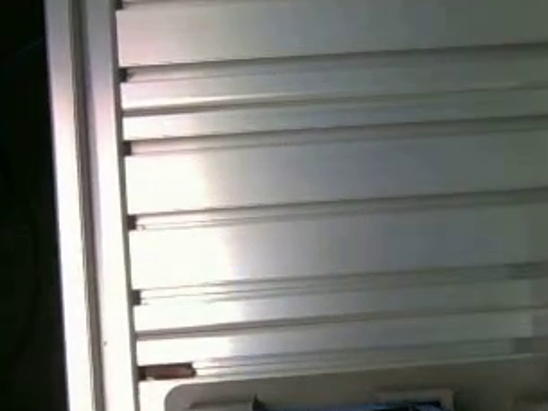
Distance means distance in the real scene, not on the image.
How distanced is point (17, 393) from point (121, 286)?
90.9 cm

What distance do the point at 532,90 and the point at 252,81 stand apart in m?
0.152

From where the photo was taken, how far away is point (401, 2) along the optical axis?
40.0 centimetres

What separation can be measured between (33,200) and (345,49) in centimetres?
94.8

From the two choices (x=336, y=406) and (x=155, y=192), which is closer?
(x=336, y=406)

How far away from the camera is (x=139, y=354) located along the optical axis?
36.9 centimetres

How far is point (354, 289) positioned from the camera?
0.373 m

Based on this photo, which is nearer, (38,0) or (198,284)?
(198,284)

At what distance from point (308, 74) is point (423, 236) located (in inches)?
4.19

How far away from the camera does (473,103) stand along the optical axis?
1.279 ft

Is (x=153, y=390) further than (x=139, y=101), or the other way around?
(x=139, y=101)

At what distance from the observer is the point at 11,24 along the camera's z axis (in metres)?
1.285

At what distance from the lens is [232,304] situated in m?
0.373

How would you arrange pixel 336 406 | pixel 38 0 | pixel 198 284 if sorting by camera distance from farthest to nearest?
pixel 38 0, pixel 198 284, pixel 336 406

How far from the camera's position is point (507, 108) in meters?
0.389

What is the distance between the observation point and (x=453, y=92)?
15.39 inches

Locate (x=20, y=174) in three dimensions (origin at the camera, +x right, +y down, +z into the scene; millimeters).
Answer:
(-429, -48, 1237)

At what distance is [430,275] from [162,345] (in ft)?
0.479

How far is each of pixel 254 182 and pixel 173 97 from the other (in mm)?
63

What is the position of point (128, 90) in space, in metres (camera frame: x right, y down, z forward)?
(-0.077, -0.060, 0.393)

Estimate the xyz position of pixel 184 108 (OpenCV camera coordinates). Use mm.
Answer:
(-48, -51, 393)

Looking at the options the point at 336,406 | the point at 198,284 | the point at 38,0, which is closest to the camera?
the point at 336,406

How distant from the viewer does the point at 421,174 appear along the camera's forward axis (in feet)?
1.258
